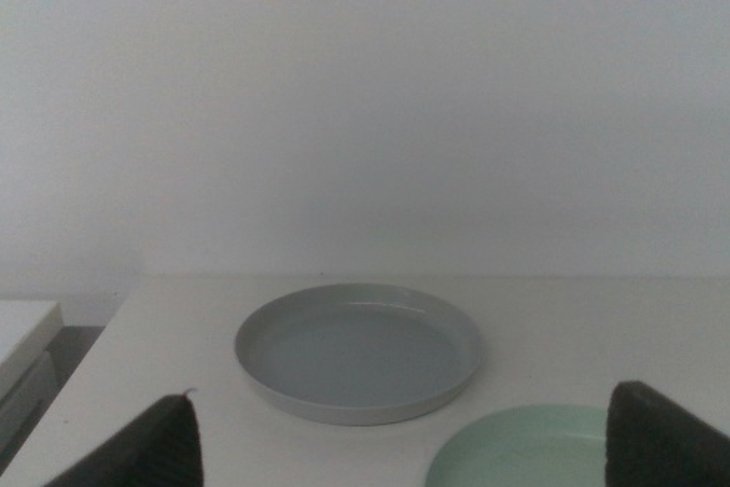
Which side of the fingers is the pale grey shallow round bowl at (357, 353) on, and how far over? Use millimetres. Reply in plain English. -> To line the gripper up with the pale grey shallow round bowl at (357, 353), it needs to move 22 millimetres to the left.
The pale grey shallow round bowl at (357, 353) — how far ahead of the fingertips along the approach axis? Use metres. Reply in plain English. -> In the gripper's forward direction, the gap from the tips to the pale grey shallow round bowl at (357, 353) measures 0.366 metres.
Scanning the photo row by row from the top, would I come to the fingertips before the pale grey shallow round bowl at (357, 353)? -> No.
